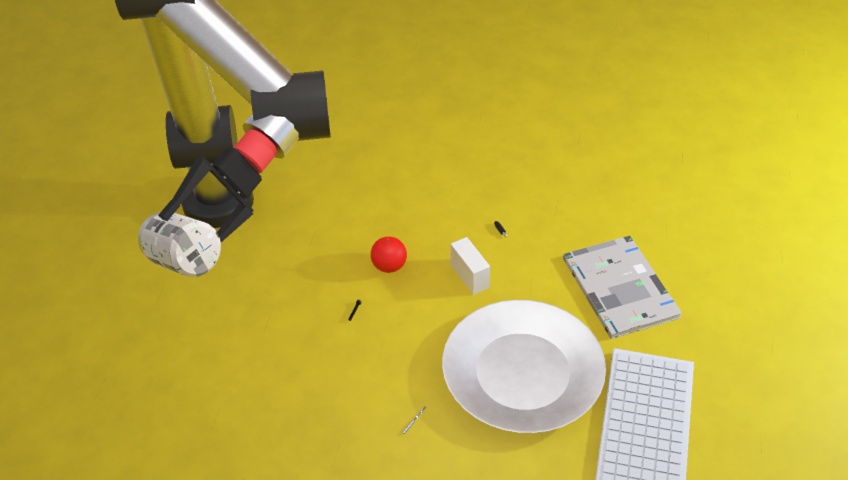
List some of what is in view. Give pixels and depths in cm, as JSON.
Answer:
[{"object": "jar", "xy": [180, 244], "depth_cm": 140.5}, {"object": "book", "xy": [621, 287], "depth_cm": 175.3}]

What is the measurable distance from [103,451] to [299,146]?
740 millimetres

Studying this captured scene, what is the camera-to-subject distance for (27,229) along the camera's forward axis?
6.213 ft

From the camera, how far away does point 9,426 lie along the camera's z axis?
1.600 meters

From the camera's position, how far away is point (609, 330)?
169.1cm

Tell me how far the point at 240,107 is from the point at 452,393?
0.856 metres

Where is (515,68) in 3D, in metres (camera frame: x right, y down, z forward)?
(0.198, -0.372, 2.197)

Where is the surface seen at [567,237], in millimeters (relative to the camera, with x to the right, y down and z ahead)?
(263, -5, 1854)

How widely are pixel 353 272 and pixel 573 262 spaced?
391mm

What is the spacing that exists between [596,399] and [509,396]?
0.137 m

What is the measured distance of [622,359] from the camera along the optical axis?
1.645 meters

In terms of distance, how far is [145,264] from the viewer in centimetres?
182.8

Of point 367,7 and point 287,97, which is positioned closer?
point 287,97

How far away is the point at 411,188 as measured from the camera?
1949 mm

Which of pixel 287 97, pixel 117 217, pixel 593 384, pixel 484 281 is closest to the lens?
pixel 287 97

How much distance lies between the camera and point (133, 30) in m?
2.319

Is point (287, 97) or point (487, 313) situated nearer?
point (287, 97)

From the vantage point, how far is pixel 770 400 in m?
1.606
